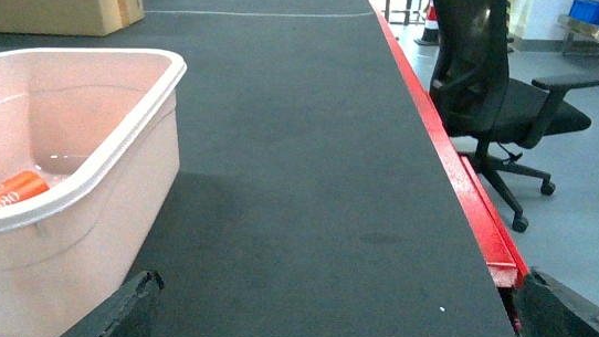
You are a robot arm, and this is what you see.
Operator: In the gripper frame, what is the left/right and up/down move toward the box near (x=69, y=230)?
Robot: Shift 156 mm left and 97 mm down.
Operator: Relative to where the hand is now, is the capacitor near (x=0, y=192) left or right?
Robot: Left, judging by the image.
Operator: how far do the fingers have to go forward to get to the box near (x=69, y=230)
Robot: 151 mm along the approach axis.
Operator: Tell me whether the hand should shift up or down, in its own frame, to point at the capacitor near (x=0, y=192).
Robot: Go down.
